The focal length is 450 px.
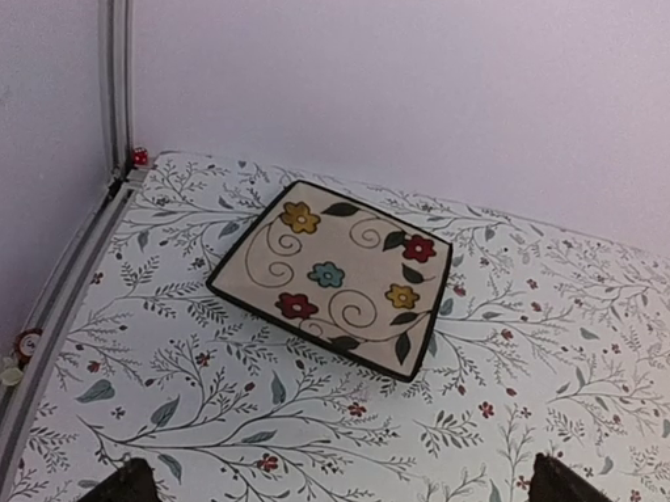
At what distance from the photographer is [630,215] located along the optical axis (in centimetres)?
63.1

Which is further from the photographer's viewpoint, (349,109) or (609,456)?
(349,109)

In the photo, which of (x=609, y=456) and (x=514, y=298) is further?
(x=514, y=298)

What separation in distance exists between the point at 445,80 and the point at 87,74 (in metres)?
0.416

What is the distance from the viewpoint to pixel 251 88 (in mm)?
515

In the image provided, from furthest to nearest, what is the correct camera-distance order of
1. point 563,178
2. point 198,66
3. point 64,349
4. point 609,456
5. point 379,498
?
point 563,178, point 198,66, point 609,456, point 64,349, point 379,498

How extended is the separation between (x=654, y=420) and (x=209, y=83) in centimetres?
67.8

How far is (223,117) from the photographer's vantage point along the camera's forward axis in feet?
1.779

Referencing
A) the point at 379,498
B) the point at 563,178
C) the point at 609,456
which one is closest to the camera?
the point at 379,498

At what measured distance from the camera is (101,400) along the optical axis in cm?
31.5

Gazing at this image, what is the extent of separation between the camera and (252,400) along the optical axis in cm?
35.0

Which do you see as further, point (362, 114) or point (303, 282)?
point (362, 114)

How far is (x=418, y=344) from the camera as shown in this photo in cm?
40.8

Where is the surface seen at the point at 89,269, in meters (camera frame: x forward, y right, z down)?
(0.416, -0.254, 0.018)

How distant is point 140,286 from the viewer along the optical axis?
15.97 inches

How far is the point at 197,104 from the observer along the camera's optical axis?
0.528m

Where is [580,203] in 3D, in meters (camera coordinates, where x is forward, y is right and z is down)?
(0.620, 0.379, -0.075)

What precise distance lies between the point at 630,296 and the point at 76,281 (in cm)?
72.6

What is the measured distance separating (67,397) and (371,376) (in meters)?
0.266

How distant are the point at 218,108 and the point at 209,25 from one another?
11.0 cm

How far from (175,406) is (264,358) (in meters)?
0.090

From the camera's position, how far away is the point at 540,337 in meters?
0.471

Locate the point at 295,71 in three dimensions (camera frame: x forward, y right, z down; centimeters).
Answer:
(50.0, -4.7, -21.3)
